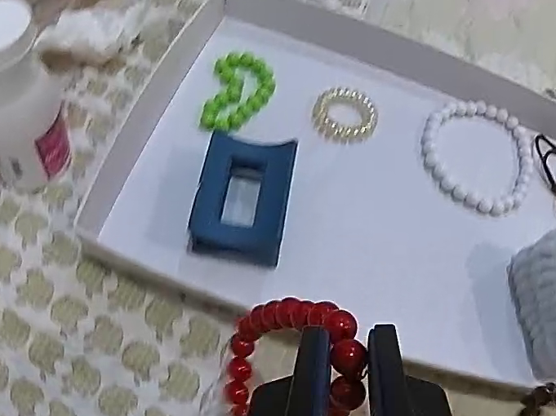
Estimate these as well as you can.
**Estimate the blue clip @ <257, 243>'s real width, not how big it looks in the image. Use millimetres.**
around 47 millimeters

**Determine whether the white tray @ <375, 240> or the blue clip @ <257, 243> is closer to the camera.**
the blue clip

